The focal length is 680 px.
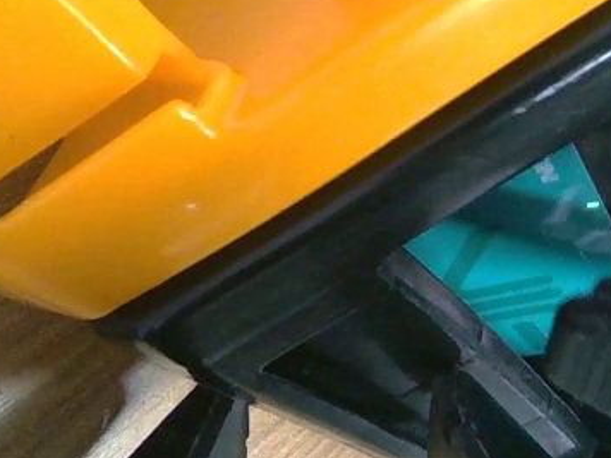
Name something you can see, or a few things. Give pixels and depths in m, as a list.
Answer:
- orange tray (299, 12): 0.052 m

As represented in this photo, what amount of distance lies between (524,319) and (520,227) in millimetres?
14

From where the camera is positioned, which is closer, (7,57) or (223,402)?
(7,57)

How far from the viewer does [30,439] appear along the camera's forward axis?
0.093m

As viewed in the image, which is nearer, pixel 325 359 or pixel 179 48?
pixel 179 48

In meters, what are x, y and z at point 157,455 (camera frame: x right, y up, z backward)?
(-0.015, -0.023, -0.072)

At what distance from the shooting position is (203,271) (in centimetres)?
6.1

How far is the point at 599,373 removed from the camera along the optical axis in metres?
0.076

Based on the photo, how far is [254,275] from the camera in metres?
0.061

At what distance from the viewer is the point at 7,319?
0.089 meters

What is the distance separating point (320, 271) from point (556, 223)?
0.044 meters

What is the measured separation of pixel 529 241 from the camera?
93 millimetres

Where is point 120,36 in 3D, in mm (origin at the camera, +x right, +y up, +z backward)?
(-13, 14, -47)

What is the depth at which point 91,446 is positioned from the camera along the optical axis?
0.101m

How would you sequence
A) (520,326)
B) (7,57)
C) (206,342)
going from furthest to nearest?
1. (520,326)
2. (206,342)
3. (7,57)

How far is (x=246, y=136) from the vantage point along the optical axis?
5.0 centimetres

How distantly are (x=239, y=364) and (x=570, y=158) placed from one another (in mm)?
51

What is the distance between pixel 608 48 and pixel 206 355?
1.84 inches
